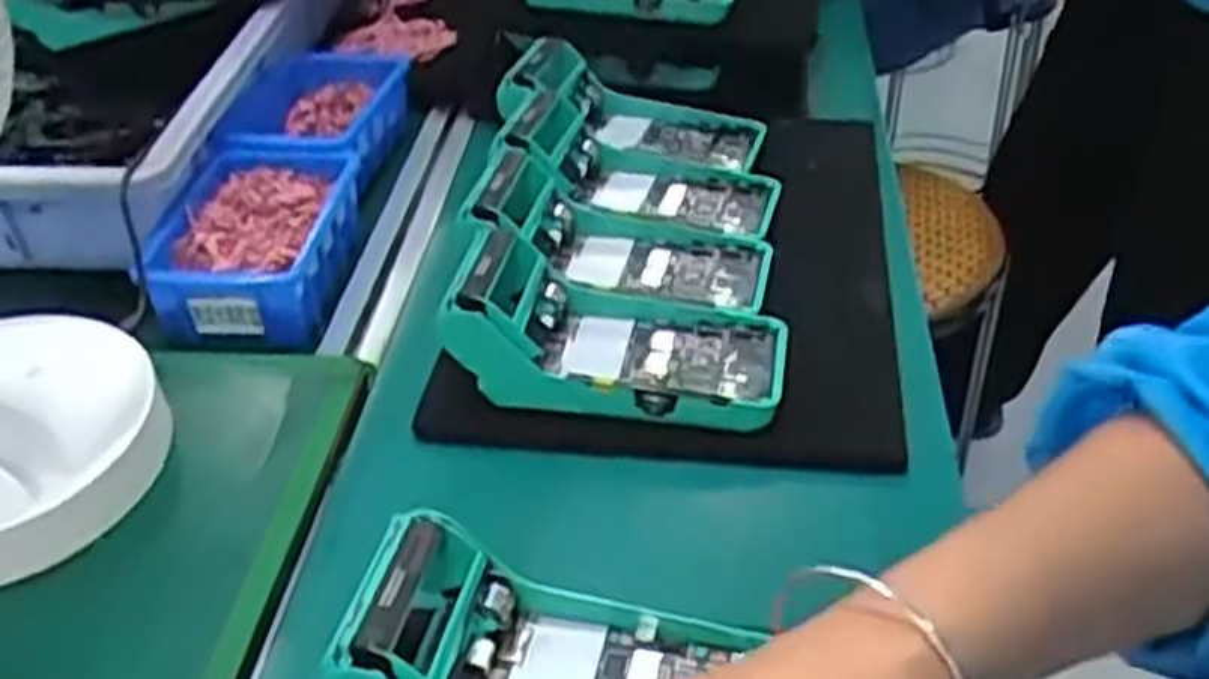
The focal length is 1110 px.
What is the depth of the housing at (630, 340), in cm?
56.1
